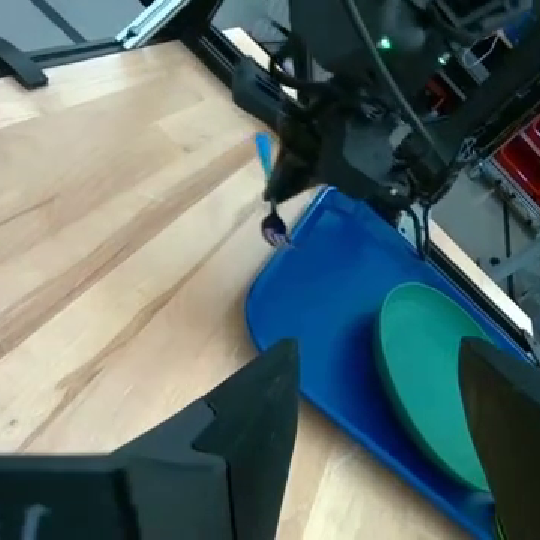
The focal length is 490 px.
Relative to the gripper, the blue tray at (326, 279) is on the left.
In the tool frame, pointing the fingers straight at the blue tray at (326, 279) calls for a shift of 2 centimetres left and 14 centimetres down.
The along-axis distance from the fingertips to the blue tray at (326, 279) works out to 40 centimetres.
